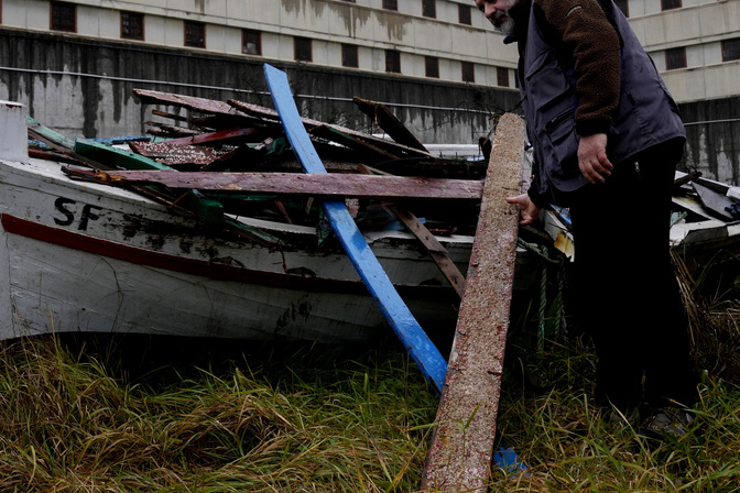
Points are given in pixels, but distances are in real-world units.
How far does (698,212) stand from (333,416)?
5.01m

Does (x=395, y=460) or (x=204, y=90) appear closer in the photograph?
(x=395, y=460)

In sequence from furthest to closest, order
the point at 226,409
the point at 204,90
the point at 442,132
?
the point at 442,132, the point at 204,90, the point at 226,409

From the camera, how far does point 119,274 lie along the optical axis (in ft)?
12.9

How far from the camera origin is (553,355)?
12.7 feet

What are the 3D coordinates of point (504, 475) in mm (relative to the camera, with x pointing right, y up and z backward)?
(479, -809, -2519)

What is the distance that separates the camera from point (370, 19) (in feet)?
96.7

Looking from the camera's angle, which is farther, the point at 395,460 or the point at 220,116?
the point at 220,116

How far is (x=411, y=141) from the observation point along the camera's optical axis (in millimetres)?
5746

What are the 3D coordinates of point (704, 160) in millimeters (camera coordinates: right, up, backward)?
(13805, 3561, -28205)

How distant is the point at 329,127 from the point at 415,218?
42.2 inches

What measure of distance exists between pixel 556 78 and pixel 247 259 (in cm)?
200

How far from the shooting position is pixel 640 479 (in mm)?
2321

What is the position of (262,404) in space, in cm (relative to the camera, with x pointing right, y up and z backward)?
(-49, -72, -335)

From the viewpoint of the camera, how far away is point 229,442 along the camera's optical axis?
3.20 meters

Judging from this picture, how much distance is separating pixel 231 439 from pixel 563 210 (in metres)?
3.36

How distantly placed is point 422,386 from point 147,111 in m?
21.9

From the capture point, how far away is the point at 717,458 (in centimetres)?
259

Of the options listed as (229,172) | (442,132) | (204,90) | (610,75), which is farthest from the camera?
(442,132)

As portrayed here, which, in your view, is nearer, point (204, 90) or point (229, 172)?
point (229, 172)

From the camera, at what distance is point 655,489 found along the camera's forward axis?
2.28 meters

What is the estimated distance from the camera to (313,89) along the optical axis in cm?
2635

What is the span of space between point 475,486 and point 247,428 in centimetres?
124
